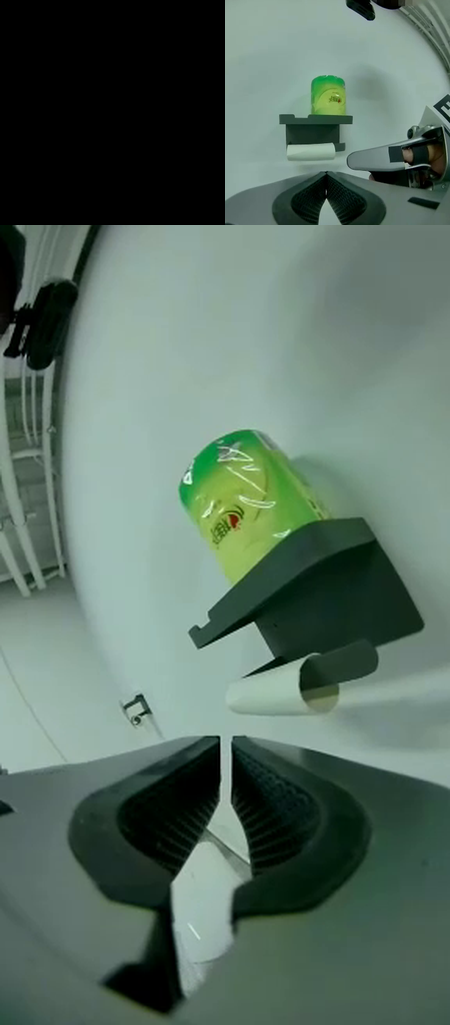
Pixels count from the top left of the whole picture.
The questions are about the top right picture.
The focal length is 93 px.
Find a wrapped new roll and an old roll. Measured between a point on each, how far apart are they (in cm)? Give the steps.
Wrapped new roll: pixel (328, 96), depth ≈ 19.9 cm
Old roll: pixel (310, 150), depth ≈ 19.1 cm
Offset across the image ≈ 12.4 cm
Depth offset = 19.9 - 19.1 = 0.8 cm
Distance = sqrt(offset across the image^2 + depth offset^2) = sqrt(12.4^2 + 0.8^2) = 12.4 cm
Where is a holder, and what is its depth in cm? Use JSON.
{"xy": [314, 128], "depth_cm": 28.2}
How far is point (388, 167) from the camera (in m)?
0.083
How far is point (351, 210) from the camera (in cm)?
6.2
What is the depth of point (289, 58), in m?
0.252
